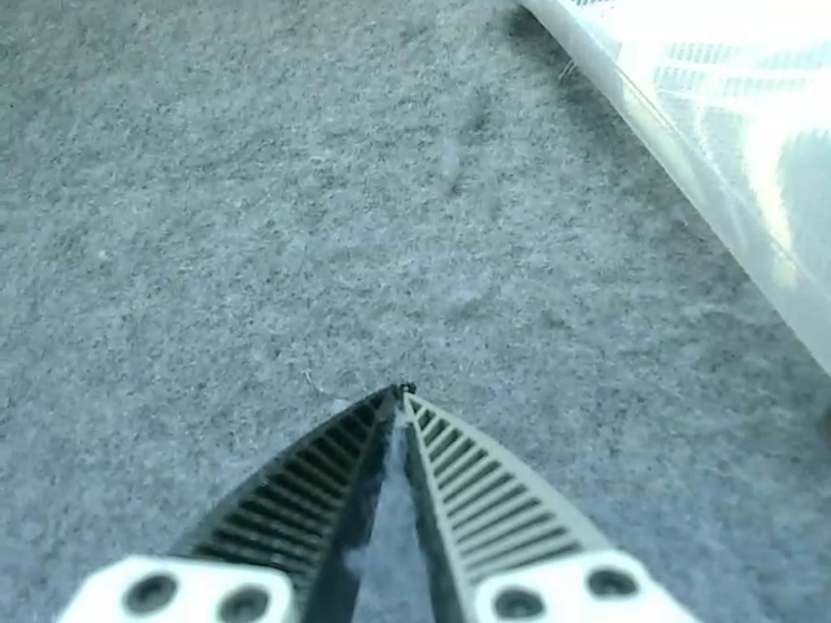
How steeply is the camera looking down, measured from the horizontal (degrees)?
roughly 64 deg

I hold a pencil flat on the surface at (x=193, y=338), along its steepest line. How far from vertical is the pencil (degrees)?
roughly 90 deg

